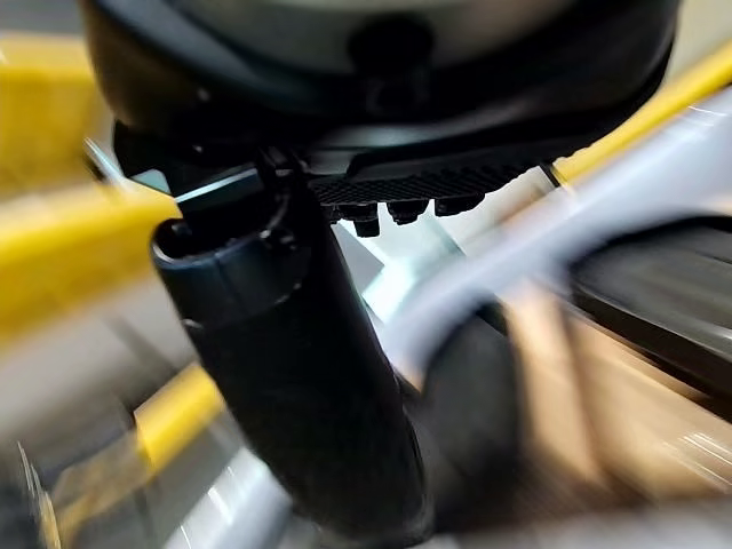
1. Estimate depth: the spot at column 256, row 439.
I'd estimate 7.5 cm.
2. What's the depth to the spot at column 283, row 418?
I'd say 7.3 cm.
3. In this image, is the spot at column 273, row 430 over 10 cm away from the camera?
no
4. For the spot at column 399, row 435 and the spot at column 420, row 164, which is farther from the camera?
The farther one is the spot at column 399, row 435.
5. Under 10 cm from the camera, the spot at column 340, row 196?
yes
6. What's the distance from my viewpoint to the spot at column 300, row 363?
That's 6.7 cm.
